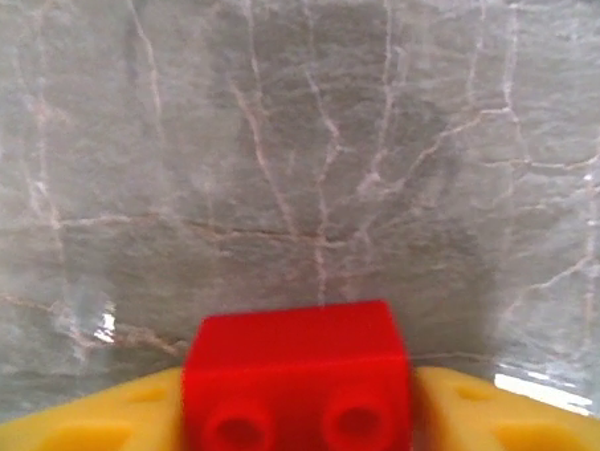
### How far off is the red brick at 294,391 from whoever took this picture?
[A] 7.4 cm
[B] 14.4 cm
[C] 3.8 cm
A

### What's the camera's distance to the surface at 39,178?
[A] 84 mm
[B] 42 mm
A

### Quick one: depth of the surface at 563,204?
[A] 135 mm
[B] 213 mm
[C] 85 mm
C

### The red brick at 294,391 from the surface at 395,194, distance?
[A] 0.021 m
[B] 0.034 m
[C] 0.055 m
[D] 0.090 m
B

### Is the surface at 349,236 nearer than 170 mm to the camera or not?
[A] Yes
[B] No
A

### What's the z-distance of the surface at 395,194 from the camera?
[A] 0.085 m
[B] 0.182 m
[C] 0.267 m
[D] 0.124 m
A

